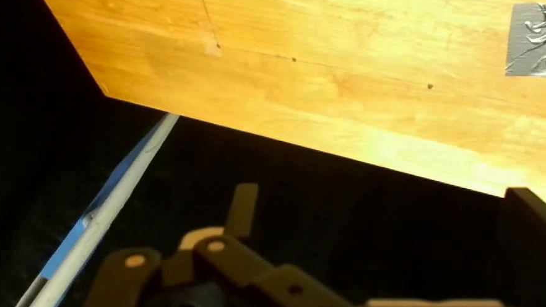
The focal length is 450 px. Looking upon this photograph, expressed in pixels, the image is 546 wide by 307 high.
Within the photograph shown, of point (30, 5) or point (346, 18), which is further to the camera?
point (30, 5)

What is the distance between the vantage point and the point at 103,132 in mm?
904

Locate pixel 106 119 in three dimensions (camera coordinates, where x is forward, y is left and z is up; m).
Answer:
(0.913, 0.328, 0.068)

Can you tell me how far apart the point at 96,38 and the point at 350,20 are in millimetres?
347

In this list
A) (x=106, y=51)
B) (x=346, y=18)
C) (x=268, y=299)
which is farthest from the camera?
(x=106, y=51)

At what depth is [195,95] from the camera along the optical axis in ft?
1.946

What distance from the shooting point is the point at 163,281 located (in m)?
0.111

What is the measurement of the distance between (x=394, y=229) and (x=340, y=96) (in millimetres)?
376

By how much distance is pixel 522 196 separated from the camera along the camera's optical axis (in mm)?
143

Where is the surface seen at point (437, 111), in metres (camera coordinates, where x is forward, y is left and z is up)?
(0.436, -0.162, 0.041)

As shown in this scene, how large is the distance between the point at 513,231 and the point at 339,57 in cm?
30.8

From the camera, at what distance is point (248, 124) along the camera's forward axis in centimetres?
59.6

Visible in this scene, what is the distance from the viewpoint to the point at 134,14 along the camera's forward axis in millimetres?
509

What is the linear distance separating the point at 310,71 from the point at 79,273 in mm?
594

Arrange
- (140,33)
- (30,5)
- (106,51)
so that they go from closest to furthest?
(140,33), (106,51), (30,5)

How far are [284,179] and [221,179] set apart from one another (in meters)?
0.122

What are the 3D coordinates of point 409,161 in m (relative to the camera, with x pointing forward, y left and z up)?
(0.517, -0.157, -0.010)

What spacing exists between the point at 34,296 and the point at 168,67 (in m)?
0.478

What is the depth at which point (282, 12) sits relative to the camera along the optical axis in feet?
1.364

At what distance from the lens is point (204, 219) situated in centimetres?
84.3

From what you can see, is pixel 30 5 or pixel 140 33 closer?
pixel 140 33

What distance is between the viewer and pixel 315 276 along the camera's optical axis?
0.752m

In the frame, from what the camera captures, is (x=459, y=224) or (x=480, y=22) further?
(x=459, y=224)
